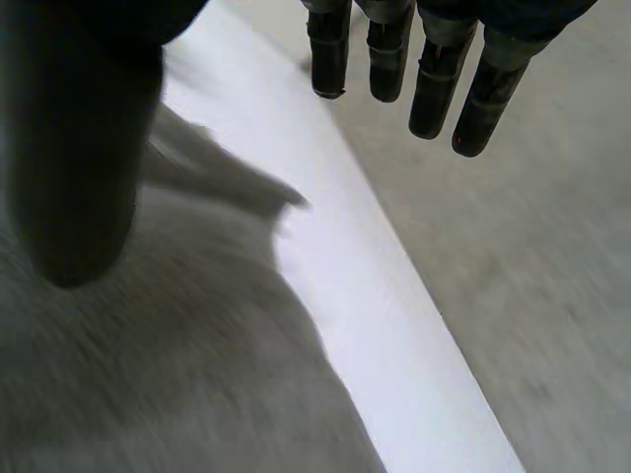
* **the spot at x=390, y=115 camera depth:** 77 centimeters
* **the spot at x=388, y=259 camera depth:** 54 centimeters
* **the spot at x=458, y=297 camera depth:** 63 centimeters
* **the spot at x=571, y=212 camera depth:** 55 centimeters
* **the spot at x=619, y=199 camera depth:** 52 centimeters
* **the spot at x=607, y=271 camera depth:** 52 centimeters
